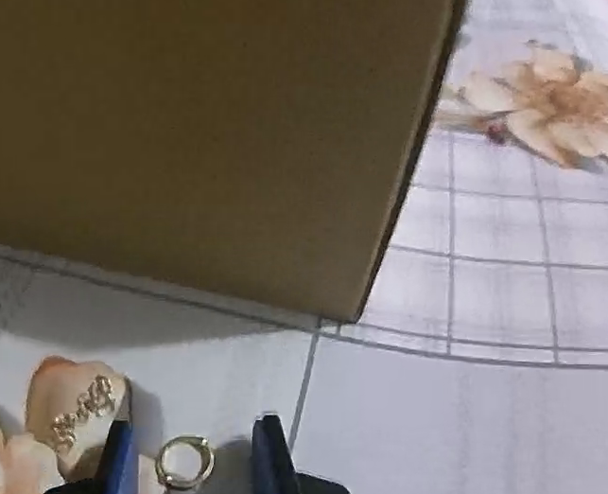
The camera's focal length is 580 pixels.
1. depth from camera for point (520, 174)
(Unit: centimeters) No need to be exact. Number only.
19
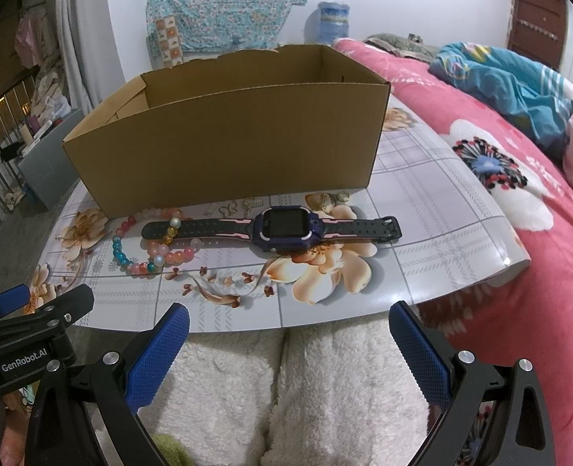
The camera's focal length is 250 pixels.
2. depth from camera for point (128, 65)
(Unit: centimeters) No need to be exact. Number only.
120
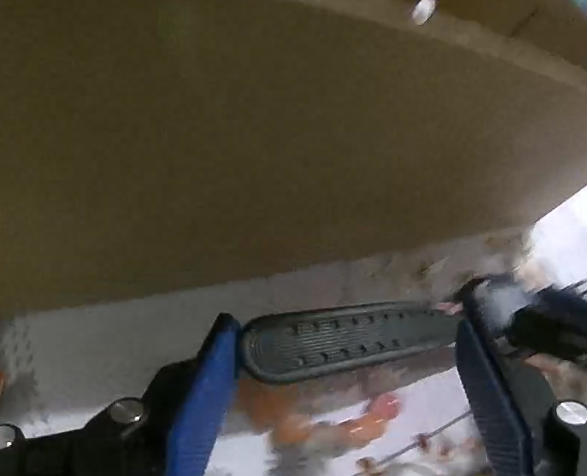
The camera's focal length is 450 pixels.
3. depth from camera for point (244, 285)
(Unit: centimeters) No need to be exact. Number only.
16
